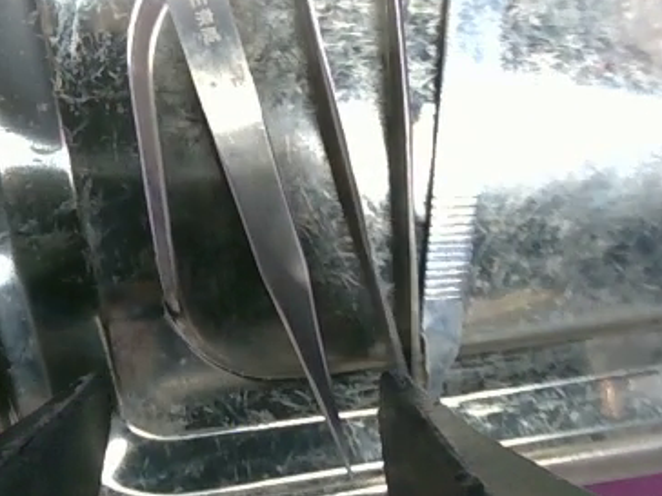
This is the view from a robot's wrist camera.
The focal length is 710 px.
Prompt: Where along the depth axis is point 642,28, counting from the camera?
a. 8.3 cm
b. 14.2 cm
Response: b. 14.2 cm

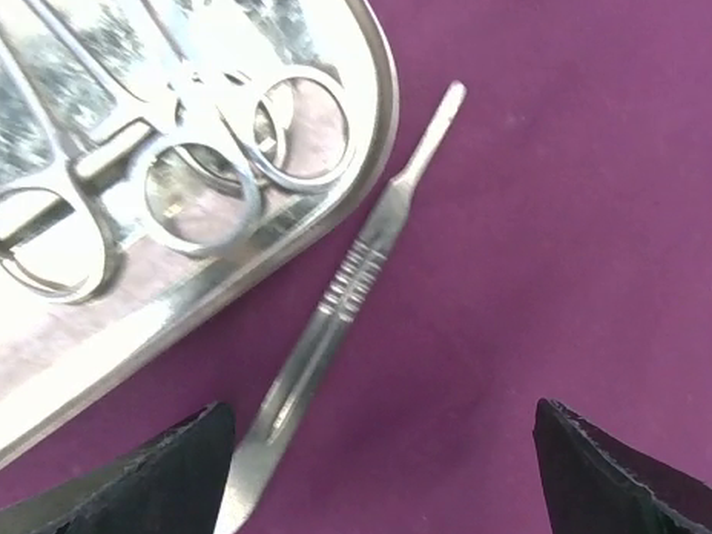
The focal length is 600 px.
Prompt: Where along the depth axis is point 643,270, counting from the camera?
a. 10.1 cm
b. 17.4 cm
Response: b. 17.4 cm

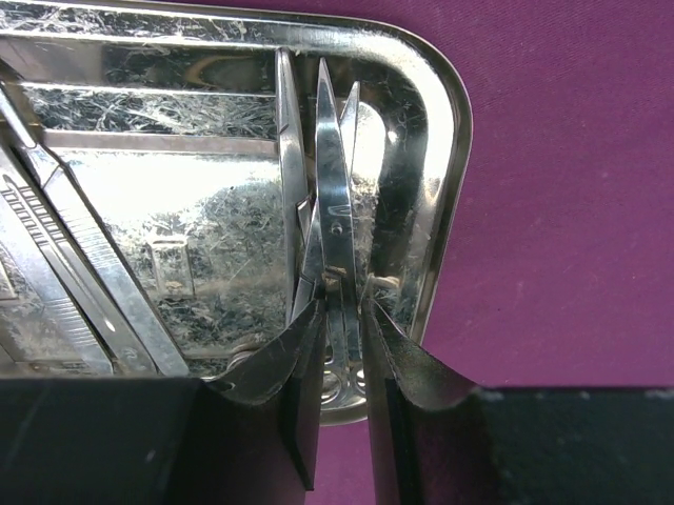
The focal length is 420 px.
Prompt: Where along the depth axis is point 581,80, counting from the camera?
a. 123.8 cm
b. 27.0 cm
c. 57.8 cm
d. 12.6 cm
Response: d. 12.6 cm

